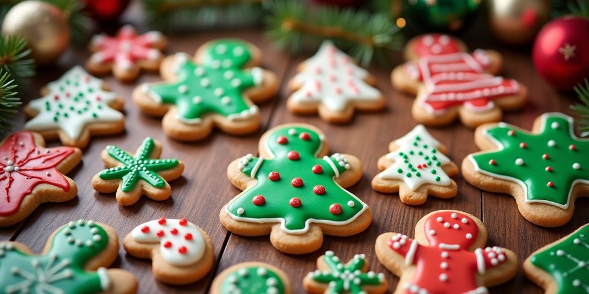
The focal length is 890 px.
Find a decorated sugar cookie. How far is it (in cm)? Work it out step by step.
Location: (295, 192)
Endpoints: (231, 182), (369, 208)
Size in pixels = √((369 − 231)² + (208 − 182)²) = 140 px
Physical size ≈ 8.5 cm
Depth = focal length × physical size / size in pixels = 890 × 8.5 / 140 = 54.0 cm
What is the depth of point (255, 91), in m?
0.627
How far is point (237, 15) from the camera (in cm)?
71.7
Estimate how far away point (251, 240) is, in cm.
52.8
